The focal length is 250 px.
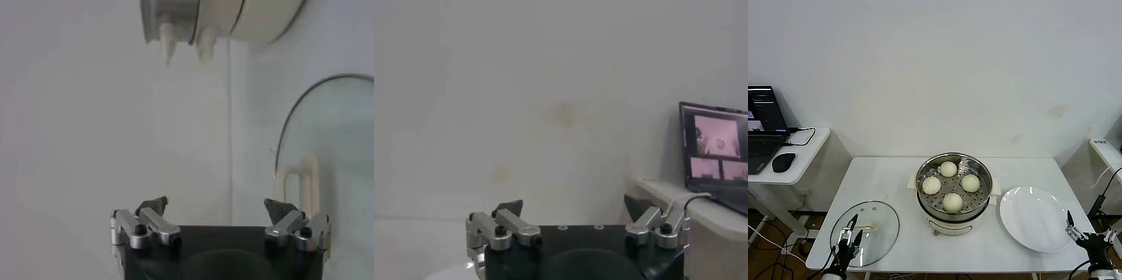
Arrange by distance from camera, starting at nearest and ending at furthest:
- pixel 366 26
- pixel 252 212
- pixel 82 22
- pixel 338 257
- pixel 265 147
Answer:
1. pixel 366 26
2. pixel 338 257
3. pixel 265 147
4. pixel 252 212
5. pixel 82 22

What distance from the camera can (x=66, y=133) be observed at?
0.68 metres

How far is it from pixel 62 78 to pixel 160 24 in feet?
1.42

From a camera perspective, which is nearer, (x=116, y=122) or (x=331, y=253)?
(x=331, y=253)

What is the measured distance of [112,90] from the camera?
0.68 metres

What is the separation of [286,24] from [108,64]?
486 millimetres

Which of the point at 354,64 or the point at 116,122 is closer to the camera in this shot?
the point at 354,64

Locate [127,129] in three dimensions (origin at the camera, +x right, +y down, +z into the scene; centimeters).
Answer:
(-15.8, -2.8, 68.8)

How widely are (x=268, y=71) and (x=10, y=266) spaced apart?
78.1 cm

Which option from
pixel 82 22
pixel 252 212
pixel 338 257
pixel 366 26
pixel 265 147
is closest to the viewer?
pixel 366 26

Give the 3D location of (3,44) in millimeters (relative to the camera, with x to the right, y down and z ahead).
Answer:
(-452, -236, 653)

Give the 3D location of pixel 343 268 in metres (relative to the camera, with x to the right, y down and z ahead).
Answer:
(0.178, 0.147, 0.268)

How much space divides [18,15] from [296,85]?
68.9 cm

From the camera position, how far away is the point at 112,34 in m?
0.68

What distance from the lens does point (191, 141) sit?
69.9 cm

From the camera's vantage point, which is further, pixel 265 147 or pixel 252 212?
pixel 252 212

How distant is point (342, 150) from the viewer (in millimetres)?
267

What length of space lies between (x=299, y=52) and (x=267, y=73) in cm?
11.0

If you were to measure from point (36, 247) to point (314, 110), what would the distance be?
735 mm

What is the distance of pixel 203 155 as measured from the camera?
0.70 meters

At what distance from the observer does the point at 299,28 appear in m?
0.34

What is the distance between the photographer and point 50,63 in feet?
2.19

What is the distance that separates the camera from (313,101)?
12.45 inches
